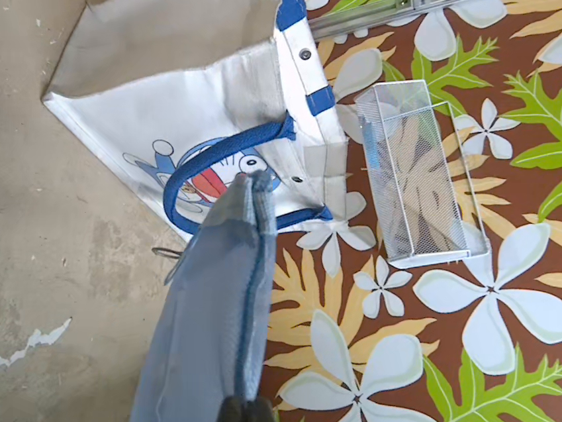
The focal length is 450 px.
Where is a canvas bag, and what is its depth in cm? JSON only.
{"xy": [190, 91], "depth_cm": 41.8}
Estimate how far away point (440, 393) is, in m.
0.703
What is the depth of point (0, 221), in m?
0.376
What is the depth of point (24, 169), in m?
0.406
